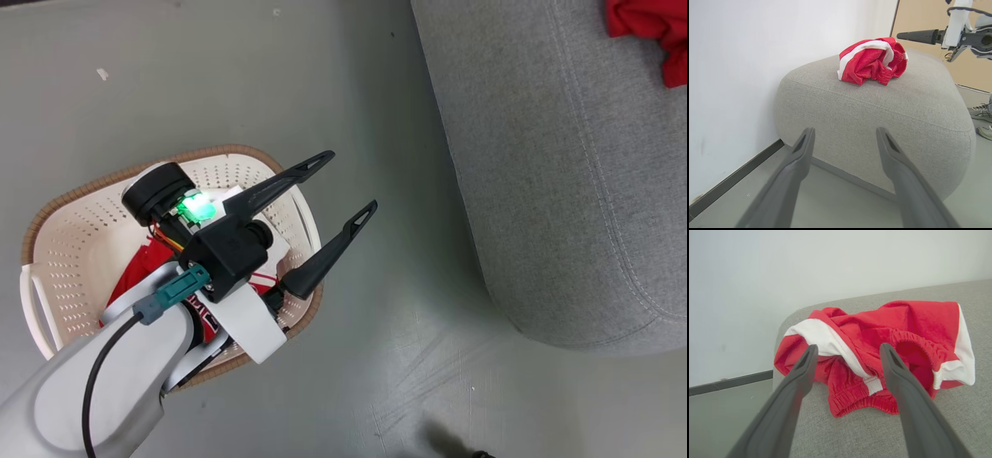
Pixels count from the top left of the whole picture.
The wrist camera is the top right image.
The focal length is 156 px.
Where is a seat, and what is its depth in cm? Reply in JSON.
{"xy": [898, 108], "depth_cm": 34.8}
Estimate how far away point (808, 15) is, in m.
0.538
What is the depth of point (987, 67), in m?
1.545
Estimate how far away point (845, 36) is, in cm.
82.0
